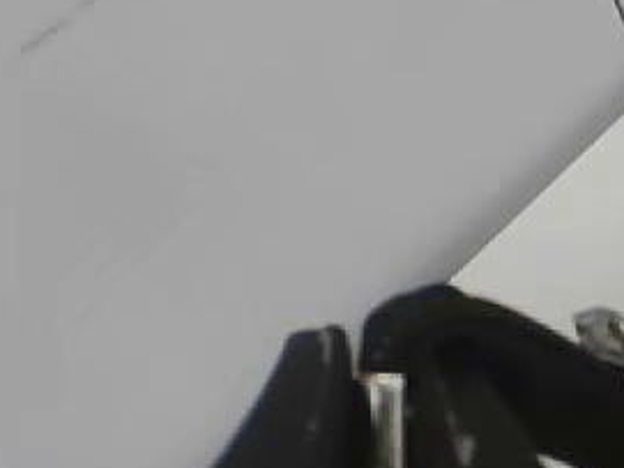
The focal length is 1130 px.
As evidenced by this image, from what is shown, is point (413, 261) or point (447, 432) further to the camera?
point (413, 261)

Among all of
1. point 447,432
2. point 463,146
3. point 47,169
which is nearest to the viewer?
point 447,432

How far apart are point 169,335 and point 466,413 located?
411 mm

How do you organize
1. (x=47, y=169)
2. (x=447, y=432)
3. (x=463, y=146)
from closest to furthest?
1. (x=447, y=432)
2. (x=47, y=169)
3. (x=463, y=146)

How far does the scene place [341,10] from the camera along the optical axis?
0.500 meters

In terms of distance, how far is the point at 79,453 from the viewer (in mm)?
496

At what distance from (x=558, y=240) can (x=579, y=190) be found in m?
0.035

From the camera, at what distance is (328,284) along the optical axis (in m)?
0.543

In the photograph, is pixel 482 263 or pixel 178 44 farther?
pixel 482 263

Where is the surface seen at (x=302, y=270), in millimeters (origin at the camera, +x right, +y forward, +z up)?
(-4, 532, -17)

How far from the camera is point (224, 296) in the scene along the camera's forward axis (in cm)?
51.2

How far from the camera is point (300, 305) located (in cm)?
53.8

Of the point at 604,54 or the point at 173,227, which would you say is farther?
the point at 604,54

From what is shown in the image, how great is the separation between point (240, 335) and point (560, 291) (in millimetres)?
148

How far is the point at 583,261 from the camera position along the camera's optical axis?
20.94 inches

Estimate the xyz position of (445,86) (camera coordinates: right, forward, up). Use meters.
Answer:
(0.065, 0.545, 0.072)

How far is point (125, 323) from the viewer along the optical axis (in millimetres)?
489

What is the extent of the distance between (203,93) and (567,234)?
0.196m

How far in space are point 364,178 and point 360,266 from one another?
44 mm

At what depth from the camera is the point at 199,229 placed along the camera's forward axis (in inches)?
19.50

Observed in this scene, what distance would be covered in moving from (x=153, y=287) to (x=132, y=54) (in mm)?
102

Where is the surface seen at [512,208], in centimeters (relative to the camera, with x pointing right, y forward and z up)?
(10.5, 59.4, 1.3)

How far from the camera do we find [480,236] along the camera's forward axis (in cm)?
58.8
